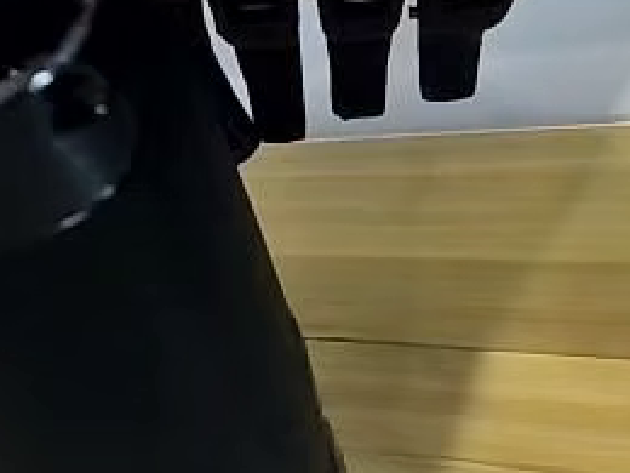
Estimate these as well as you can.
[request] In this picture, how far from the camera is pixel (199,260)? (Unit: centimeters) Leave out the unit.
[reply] 6.6
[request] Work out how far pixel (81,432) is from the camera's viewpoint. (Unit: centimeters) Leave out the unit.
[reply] 6.5
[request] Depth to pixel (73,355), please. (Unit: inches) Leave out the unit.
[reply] 2.4
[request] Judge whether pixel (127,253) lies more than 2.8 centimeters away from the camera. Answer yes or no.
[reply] Yes
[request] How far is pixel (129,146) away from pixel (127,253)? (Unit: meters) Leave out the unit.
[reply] 0.009
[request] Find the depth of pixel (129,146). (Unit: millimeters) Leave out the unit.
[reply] 58
